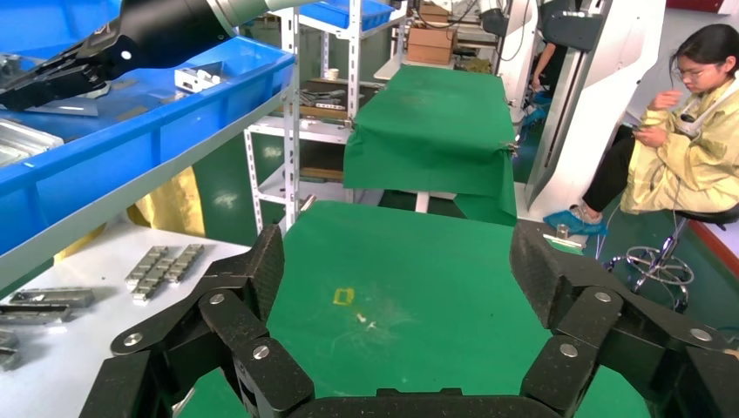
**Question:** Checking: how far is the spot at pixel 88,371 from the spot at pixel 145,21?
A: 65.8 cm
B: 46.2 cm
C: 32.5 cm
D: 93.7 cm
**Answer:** B

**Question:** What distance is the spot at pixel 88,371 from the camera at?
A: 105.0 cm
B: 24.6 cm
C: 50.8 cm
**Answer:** C

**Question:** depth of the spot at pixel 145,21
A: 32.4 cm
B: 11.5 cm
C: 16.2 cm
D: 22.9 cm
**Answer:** A

